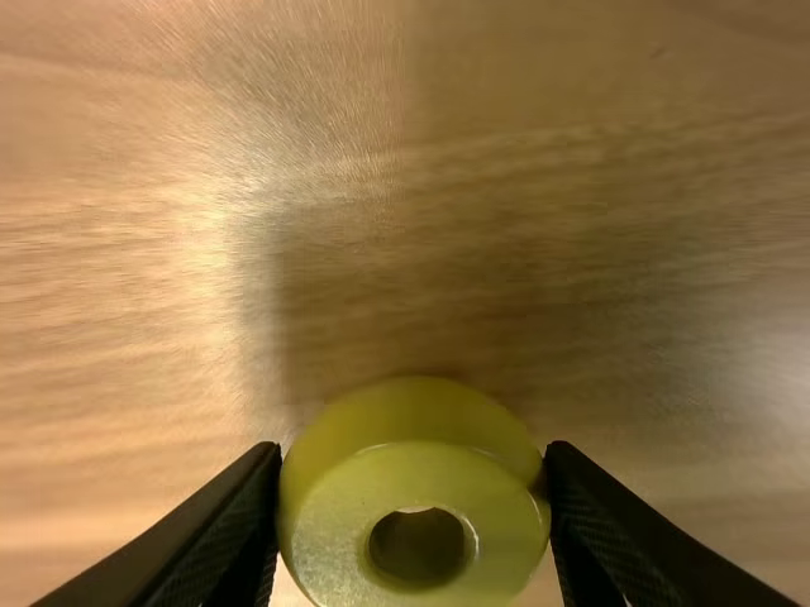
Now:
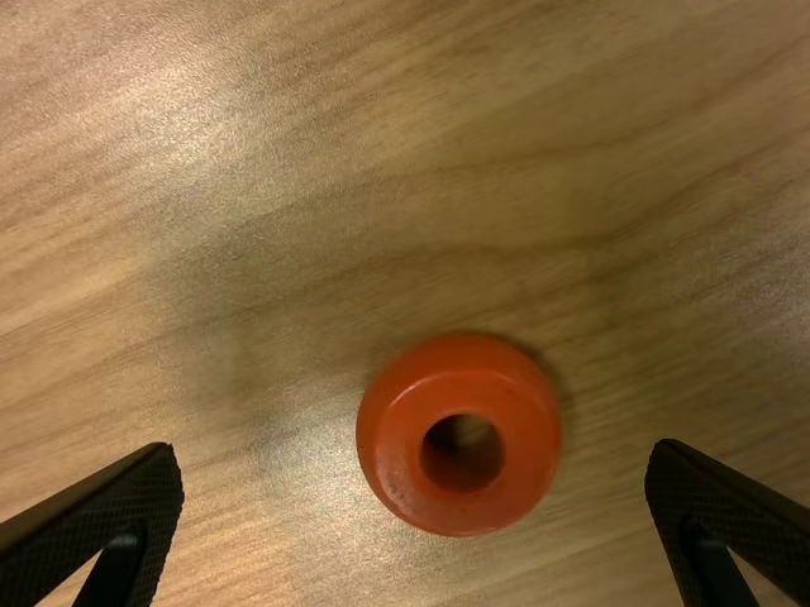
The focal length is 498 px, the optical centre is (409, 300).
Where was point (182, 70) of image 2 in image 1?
out of view
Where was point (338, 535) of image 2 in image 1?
out of view
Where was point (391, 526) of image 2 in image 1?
out of view
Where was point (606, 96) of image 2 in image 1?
out of view
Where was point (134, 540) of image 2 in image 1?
on the gripper
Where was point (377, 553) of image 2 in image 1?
out of view
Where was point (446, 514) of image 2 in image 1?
out of view
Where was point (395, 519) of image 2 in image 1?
out of view
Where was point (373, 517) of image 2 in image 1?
out of view
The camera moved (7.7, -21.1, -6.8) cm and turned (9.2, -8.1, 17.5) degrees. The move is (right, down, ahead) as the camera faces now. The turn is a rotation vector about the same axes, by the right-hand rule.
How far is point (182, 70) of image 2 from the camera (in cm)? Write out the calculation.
Same point in image 1: out of view, so can't triangulate
Estimated depth ≈ 9.9 cm
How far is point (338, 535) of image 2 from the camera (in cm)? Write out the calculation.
Same point in image 1: out of view, so can't triangulate
Estimated depth ≈ 12.4 cm
